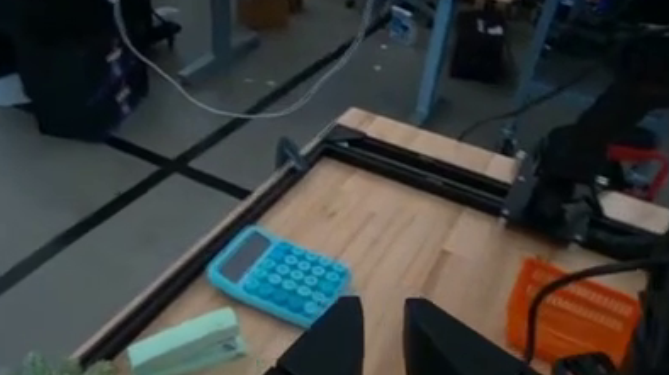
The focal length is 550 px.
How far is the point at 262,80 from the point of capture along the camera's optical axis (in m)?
3.12

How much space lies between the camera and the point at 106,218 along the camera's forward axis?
2.06m

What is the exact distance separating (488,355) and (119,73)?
2.67 m

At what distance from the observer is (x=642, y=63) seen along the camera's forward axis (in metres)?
0.48

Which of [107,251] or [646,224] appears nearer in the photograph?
[646,224]

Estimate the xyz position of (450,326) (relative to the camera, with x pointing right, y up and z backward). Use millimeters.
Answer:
(19, -23, -89)

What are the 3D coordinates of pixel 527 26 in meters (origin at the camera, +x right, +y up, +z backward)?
(1.341, 1.116, -3.903)

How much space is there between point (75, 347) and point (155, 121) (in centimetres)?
133.7

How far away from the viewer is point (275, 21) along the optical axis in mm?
3788

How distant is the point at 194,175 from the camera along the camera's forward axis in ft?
7.66

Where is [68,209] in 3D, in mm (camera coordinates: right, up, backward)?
(-1005, -86, -2083)

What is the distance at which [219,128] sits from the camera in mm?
2664

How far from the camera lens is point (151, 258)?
6.258 feet

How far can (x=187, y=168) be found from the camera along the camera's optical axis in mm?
2377

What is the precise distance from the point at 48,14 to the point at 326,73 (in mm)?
1569

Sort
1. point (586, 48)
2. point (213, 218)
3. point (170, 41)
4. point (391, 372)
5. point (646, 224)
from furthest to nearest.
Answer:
1. point (170, 41)
2. point (586, 48)
3. point (213, 218)
4. point (646, 224)
5. point (391, 372)

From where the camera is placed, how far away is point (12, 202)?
2.08 meters

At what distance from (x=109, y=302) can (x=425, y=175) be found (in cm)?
125.7

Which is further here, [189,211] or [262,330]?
[189,211]

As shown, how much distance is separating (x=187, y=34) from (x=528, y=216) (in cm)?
300.0

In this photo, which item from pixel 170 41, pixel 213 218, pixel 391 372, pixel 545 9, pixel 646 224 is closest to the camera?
pixel 391 372

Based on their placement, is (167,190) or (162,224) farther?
(167,190)

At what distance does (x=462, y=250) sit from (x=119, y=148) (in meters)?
2.03
